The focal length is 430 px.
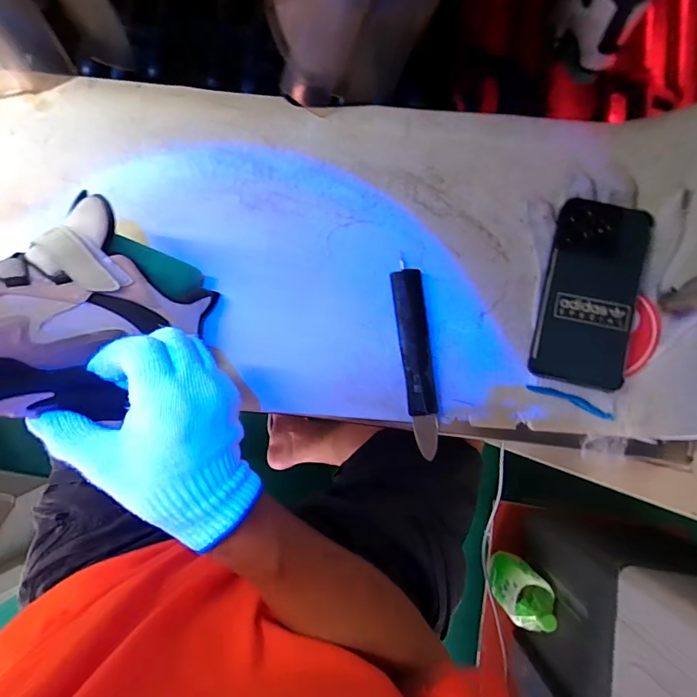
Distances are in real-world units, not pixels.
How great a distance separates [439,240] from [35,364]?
1.084 ft

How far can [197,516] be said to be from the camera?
28.3 cm

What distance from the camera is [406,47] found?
0.38 m

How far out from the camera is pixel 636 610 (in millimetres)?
566

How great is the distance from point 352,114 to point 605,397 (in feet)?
1.13

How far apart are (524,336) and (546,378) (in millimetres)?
41

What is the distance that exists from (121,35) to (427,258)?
0.34 m

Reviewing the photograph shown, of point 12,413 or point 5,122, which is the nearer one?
point 12,413

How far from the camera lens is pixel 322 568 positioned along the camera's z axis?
328 millimetres

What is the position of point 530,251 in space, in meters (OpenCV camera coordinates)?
(0.167, -0.089, 0.395)

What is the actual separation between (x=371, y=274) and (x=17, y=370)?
0.901 feet

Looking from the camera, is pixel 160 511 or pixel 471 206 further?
pixel 471 206

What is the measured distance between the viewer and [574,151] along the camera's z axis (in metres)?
0.40

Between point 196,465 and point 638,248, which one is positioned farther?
point 638,248

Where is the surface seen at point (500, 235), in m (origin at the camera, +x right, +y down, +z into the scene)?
(0.142, -0.105, 0.401)

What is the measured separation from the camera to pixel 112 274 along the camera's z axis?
12.38 inches

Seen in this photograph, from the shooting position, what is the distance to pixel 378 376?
0.39m

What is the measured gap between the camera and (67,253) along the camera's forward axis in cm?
30.4

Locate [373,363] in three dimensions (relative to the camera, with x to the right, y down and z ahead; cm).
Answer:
(2.2, 1.4, 39.2)

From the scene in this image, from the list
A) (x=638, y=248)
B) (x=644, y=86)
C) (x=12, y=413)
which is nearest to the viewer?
(x=12, y=413)

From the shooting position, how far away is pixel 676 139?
1.212 ft

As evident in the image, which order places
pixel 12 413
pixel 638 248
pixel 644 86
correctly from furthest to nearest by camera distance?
1. pixel 644 86
2. pixel 638 248
3. pixel 12 413

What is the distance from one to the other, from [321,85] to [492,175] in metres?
0.19
